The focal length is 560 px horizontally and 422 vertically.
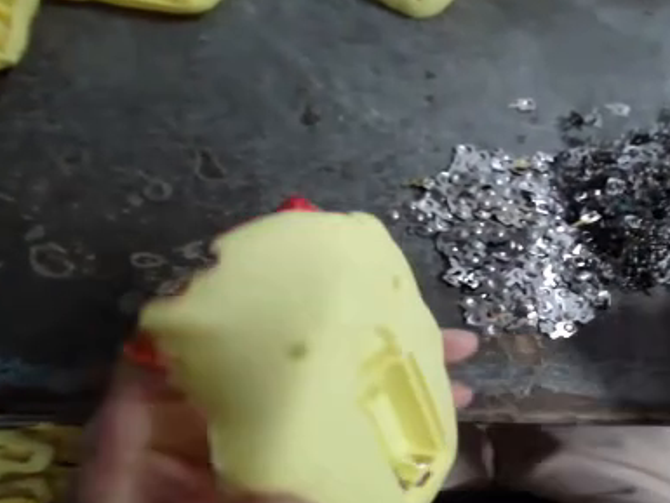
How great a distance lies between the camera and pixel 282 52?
0.335 metres

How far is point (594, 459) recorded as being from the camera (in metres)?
0.318

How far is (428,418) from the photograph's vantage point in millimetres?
152

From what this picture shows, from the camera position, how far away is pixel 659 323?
9.17 inches

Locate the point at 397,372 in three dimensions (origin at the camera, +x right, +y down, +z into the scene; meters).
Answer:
(0.014, 0.040, 0.146)

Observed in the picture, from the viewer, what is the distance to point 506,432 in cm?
35.8

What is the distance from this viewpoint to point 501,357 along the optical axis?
0.779ft

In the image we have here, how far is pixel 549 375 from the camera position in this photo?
0.750 feet

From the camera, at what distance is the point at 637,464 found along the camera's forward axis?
0.311 m

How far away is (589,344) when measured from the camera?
0.234 metres
